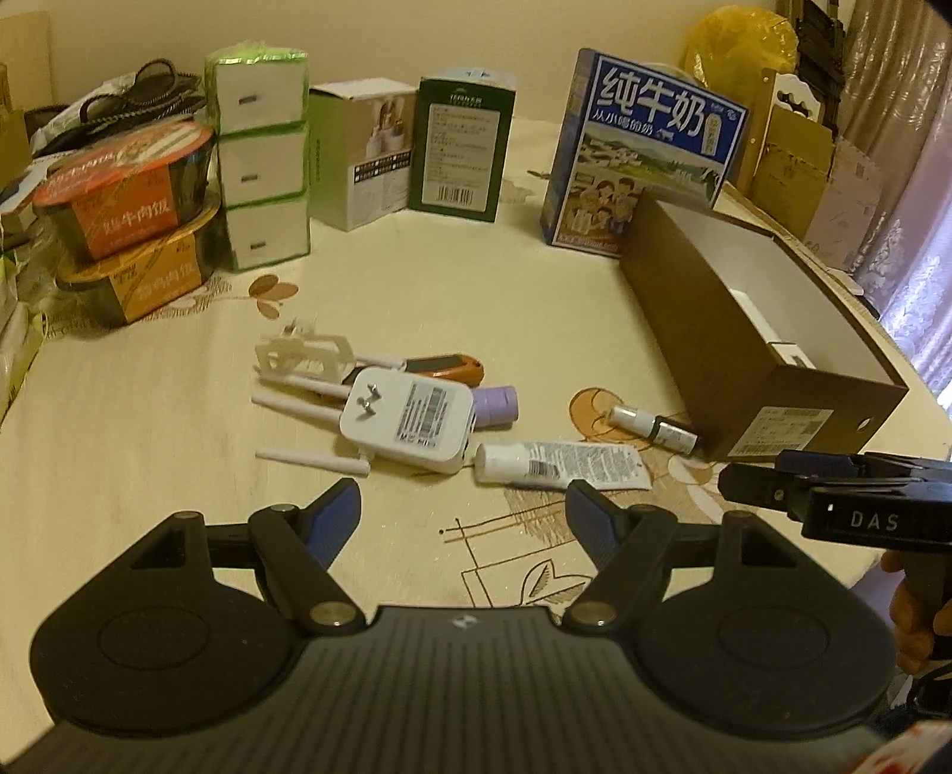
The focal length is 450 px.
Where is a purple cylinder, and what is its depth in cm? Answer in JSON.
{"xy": [494, 404], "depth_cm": 33.5}
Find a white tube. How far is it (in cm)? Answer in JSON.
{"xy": [348, 466], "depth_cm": 29.8}
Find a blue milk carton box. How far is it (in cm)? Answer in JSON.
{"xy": [639, 127], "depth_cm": 46.2}
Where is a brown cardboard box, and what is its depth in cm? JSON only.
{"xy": [751, 404], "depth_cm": 29.6}
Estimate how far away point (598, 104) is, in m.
0.448
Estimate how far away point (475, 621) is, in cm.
5.9
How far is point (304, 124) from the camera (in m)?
0.388
